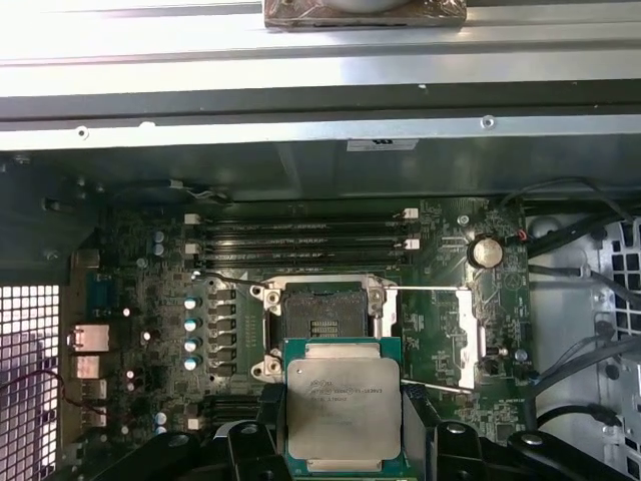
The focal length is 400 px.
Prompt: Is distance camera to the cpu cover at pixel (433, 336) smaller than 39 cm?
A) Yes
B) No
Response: A

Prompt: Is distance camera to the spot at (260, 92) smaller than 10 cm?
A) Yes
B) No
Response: B

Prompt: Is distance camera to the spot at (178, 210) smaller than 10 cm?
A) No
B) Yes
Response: A

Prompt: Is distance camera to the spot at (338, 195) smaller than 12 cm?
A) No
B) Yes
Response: A

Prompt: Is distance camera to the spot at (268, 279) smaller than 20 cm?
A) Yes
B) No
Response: B

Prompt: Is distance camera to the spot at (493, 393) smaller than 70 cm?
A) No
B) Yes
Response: B

